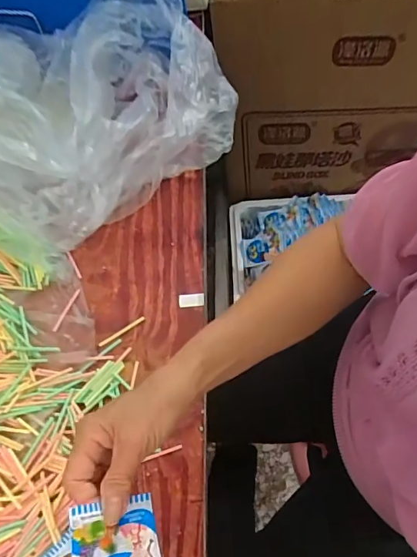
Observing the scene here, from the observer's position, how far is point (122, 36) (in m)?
0.646

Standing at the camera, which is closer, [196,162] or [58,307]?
[58,307]

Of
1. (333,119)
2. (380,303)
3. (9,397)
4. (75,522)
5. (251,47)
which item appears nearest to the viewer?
(75,522)

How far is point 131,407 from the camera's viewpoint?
1.070ft

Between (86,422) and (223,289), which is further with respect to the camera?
(223,289)

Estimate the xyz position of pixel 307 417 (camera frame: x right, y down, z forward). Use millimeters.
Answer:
(155, 219, 623)

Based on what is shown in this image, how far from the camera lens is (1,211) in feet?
1.831

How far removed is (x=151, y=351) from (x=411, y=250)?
32.6cm

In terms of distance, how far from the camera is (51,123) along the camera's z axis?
0.600 meters

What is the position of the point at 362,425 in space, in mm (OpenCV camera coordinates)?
(156, 150, 395)

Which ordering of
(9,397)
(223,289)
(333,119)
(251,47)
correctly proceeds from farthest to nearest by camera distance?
(223,289), (333,119), (251,47), (9,397)

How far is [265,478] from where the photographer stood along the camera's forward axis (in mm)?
972

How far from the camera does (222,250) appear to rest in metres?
1.124

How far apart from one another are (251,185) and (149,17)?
1.559 ft

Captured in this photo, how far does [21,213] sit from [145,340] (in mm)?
200

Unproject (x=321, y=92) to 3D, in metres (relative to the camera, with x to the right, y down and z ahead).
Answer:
(0.228, -0.340, 0.902)

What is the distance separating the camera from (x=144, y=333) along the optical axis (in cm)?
53.5

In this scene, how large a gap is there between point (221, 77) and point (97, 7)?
0.533 ft

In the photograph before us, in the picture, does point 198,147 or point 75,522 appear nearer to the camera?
point 75,522

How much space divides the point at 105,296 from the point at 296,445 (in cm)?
34.4

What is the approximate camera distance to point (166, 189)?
0.647 metres

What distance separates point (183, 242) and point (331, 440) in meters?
0.363

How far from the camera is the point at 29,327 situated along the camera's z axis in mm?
547
